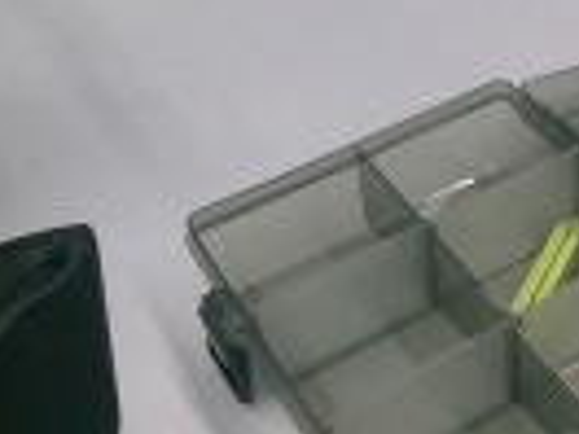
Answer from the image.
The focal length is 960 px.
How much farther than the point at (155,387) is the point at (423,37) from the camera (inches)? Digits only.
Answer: 4.7
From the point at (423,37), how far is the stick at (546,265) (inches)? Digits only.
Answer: 6.6
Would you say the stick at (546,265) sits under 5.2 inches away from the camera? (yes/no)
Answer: no
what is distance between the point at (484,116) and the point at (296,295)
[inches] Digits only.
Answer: 4.3
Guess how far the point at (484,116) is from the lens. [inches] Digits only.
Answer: 14.0
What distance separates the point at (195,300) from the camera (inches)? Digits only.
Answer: 14.1
